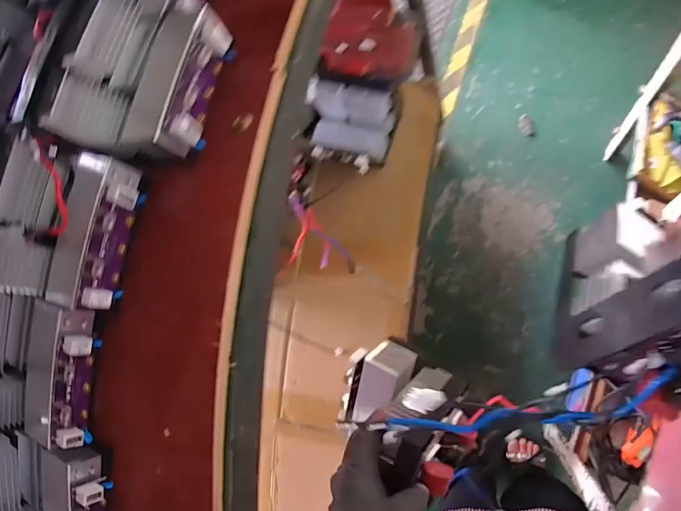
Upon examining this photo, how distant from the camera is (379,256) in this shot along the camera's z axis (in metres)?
0.69

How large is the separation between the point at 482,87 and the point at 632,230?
1.17 meters

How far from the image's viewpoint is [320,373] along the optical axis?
0.70 m

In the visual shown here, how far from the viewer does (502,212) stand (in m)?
1.23

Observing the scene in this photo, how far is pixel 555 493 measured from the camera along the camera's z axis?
897mm

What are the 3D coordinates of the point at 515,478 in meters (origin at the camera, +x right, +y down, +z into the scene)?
(0.410, 0.540, 1.023)

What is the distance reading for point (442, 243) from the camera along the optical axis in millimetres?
1247

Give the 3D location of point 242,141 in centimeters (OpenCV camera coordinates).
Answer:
(-7.2, -8.1, 33.4)

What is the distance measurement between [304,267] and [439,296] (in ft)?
1.94

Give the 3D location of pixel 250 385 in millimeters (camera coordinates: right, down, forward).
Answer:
(-69, 92, 343)

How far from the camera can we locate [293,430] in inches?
27.85

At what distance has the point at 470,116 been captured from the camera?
4.228 feet

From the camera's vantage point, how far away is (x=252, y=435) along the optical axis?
1.125ft

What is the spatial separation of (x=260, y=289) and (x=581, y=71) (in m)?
1.25

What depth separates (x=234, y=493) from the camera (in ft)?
1.05
